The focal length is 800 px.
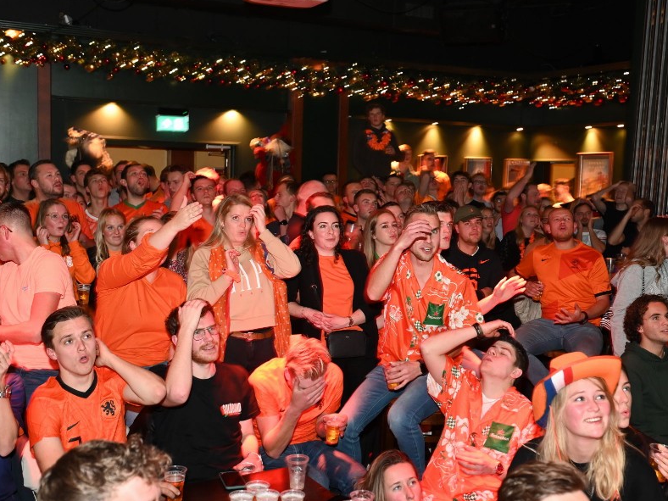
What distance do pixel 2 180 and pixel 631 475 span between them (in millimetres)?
4896

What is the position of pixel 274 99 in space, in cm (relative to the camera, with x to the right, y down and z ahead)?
(-89, -225, 1192)

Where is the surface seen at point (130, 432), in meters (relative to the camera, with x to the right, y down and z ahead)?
(-0.93, 0.83, 3.65)

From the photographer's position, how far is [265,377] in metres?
4.01

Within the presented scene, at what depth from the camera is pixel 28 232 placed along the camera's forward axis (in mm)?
3990

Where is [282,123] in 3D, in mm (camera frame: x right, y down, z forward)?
(-784, -1945, 12247)

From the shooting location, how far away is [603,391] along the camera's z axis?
299 cm

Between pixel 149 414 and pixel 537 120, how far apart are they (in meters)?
11.4

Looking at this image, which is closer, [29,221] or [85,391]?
[85,391]

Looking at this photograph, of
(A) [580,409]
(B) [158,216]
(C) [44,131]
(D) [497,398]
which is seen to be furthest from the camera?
(C) [44,131]

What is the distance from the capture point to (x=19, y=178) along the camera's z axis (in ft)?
22.7

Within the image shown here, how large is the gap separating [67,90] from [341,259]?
6953 millimetres

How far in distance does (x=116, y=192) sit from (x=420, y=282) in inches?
197

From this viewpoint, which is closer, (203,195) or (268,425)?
(268,425)

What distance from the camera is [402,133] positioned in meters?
13.3

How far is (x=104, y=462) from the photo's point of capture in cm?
201

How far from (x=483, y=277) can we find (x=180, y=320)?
293 cm

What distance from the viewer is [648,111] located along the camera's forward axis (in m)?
9.11

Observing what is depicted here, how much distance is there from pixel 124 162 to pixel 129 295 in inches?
182

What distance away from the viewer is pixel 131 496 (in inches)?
78.9

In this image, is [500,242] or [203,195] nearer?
[203,195]

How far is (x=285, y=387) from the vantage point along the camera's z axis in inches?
159

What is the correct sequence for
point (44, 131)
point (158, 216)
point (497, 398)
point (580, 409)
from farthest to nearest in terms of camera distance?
1. point (44, 131)
2. point (158, 216)
3. point (497, 398)
4. point (580, 409)
